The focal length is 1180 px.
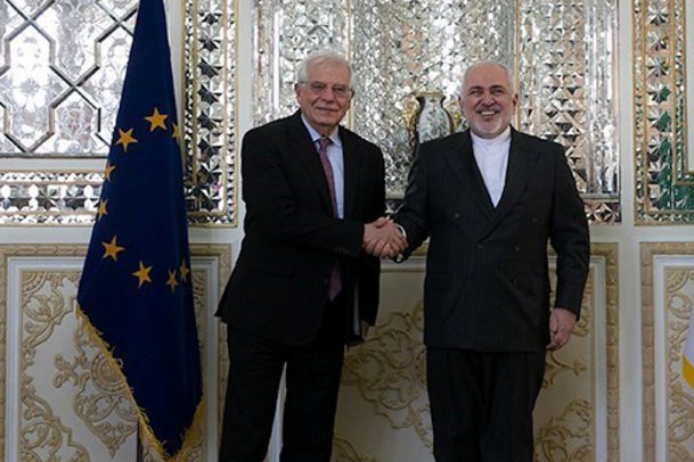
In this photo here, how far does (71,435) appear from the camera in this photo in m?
4.34

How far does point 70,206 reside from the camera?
173 inches

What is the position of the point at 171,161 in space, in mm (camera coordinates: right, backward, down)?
(-595, -4062, -238)

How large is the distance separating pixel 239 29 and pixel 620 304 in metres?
1.76

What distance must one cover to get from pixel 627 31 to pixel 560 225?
1.06 metres

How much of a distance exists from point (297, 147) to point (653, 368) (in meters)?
1.65

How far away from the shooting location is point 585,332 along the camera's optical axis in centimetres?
438

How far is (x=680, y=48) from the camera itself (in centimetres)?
443

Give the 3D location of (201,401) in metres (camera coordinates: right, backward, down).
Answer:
(-0.51, -4.13, 0.59)

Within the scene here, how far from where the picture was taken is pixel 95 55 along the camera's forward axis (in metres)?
4.46

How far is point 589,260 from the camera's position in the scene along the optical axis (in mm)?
4112

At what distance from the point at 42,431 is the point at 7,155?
1.02 meters

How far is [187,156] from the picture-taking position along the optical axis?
14.5ft

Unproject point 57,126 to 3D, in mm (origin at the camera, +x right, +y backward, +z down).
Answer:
(-1067, -4442, -384)

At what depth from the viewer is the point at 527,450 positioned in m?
3.66

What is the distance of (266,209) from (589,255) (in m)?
1.16

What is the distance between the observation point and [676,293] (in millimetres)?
4375

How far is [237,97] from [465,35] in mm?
940
